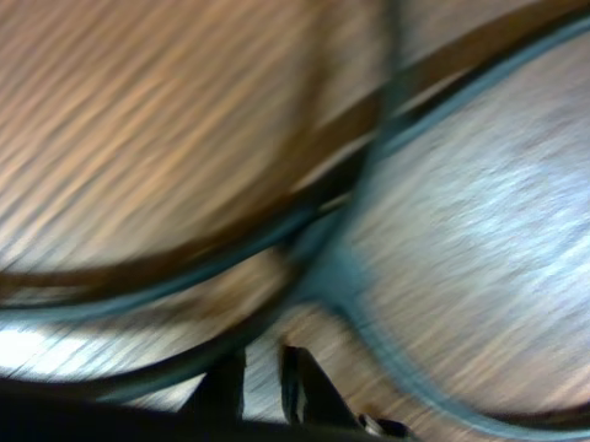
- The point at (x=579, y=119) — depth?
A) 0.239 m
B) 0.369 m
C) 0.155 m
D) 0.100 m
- D
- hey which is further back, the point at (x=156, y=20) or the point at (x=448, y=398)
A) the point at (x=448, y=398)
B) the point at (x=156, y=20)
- A
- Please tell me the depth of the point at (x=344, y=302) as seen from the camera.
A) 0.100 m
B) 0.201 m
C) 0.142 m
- A
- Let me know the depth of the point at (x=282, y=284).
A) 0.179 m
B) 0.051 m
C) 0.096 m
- C
